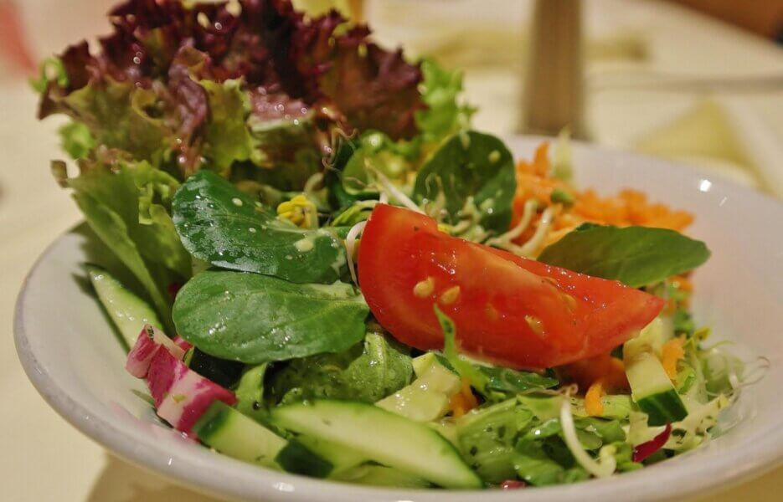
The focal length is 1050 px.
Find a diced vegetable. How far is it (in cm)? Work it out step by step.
Pixel: (182, 391)
Endpoints: (149, 367), (206, 409)
Size in the image = √((206 − 149)² + (409 − 367)²) = 71 px
Actual size ≈ 1.4 cm
Distance from the camera = focal length × actual size / size in the image = 1050 × 1.4 / 71 = 20.7 cm
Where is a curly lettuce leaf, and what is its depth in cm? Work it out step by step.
Pixel: (134, 221)
Endpoints: (97, 157), (169, 316)
Size in the image = √((169 − 97)² + (316 − 157)²) = 175 px
Actual size ≈ 4.2 cm
Distance from the camera = focal length × actual size / size in the image = 1050 × 4.2 / 175 = 25.2 cm
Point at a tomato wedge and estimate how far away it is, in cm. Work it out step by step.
Pixel: (489, 297)
Endpoints: (358, 262), (642, 327)
Size in the image = √((642 − 358)² + (327 − 262)²) = 291 px
Actual size ≈ 6.2 cm
Distance from the camera = focal length × actual size / size in the image = 1050 × 6.2 / 291 = 22.4 cm
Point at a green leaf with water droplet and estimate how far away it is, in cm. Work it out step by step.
Pixel: (267, 317)
Endpoints: (173, 312), (363, 320)
Size in the image = √((363 − 173)² + (320 − 312)²) = 190 px
Actual size ≈ 3.9 cm
Distance from the camera = focal length × actual size / size in the image = 1050 × 3.9 / 190 = 21.6 cm
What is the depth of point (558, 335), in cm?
22.0
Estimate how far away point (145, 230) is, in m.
0.252
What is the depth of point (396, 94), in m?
0.308
